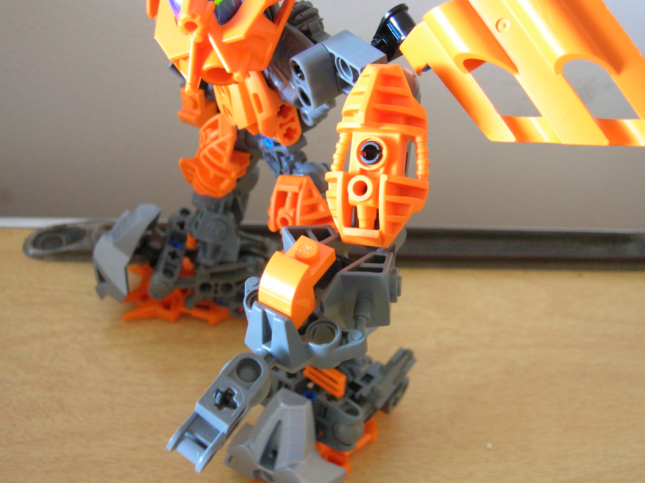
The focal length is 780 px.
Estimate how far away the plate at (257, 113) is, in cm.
23.6
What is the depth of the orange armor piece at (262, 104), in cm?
23.6
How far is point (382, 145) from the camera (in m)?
0.165
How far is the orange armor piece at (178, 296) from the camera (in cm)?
30.2
